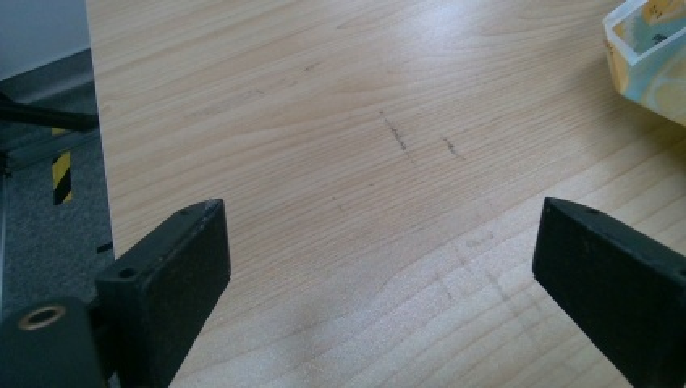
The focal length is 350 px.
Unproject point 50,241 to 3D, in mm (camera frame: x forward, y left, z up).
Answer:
(899, 755, -122)

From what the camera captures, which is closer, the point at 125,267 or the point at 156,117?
the point at 125,267

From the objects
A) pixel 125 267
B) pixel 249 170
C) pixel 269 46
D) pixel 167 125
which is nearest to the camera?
pixel 125 267

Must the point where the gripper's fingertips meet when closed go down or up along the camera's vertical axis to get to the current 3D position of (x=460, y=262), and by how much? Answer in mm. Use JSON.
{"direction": "down", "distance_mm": 21}

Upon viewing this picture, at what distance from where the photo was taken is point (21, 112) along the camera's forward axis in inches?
37.73

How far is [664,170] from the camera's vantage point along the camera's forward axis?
15.7 centimetres

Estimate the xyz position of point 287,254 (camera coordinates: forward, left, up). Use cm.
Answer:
(15.8, 2.5, -2.7)

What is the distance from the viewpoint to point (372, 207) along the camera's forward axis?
6.47 inches

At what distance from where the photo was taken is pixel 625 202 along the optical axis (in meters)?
0.151

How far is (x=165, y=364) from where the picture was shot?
0.220 ft

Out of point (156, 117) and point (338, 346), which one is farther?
point (156, 117)

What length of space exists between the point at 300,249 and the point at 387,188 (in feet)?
0.165

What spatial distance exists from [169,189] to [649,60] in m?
0.235

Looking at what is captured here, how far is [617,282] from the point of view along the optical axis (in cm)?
7.1

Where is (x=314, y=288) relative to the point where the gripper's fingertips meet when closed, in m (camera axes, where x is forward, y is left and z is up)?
(0.035, 0.022, -0.032)

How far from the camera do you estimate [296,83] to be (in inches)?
8.35

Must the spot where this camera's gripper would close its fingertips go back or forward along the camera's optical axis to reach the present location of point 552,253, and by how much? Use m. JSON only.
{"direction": "back", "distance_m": 0.023}

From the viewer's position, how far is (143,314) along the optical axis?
0.061 metres

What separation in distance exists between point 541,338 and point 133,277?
5.31 inches

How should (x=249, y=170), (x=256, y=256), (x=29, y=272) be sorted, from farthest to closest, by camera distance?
(x=29, y=272) > (x=249, y=170) > (x=256, y=256)

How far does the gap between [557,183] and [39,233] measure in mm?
1176

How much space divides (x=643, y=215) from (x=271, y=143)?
0.577 ft

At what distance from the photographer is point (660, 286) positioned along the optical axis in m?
0.062

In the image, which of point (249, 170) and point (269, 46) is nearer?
point (249, 170)

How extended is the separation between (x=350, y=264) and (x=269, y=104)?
0.359 ft

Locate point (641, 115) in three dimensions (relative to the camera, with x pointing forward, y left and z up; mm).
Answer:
(173, -148, 39)

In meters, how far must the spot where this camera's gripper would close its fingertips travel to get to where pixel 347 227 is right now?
0.049
